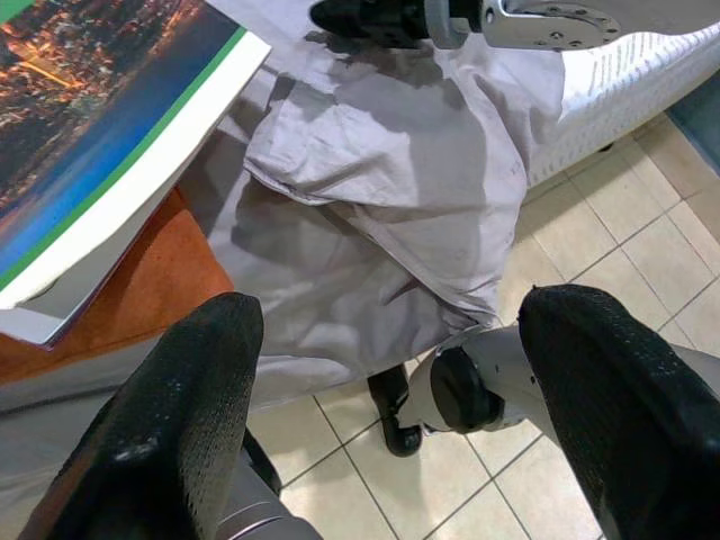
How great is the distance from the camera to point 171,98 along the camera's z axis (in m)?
0.226

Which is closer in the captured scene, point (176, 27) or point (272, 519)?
point (176, 27)

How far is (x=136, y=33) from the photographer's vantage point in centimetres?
22.9

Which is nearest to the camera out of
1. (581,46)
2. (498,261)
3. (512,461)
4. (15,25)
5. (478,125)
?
(15,25)

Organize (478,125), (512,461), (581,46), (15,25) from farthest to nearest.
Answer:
(512,461) > (478,125) > (581,46) > (15,25)

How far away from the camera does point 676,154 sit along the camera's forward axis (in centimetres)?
109.4

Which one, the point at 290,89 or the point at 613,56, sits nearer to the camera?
the point at 290,89

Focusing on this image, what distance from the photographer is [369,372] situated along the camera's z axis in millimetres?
484

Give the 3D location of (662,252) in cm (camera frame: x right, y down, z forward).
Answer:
(70.9, -4.1, 106.3)

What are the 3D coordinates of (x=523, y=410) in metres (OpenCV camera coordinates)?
(0.135, 0.118, 0.380)

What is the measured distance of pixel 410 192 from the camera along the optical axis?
29.4 centimetres

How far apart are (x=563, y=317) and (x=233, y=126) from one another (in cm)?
27.6

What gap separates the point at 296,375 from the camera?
1.442ft

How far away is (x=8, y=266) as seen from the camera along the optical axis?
177mm

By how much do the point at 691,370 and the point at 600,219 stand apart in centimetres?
109.8

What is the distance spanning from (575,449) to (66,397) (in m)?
0.310

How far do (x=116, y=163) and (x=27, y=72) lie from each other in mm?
57

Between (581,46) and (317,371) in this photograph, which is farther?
(317,371)

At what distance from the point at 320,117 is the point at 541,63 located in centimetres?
22.6

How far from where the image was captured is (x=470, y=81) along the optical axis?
1.080 feet

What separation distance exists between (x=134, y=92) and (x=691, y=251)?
1.262 meters

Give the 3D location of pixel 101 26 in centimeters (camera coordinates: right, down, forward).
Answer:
(-13.0, -12.1, 22.4)

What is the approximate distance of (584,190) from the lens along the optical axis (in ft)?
3.425
